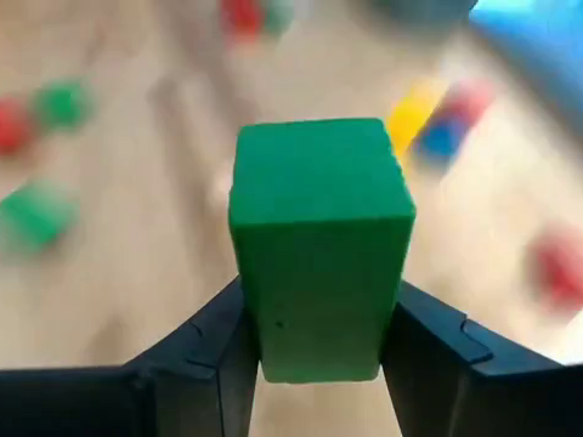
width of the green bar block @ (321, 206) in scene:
2.9 cm
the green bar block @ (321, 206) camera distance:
6.5 cm
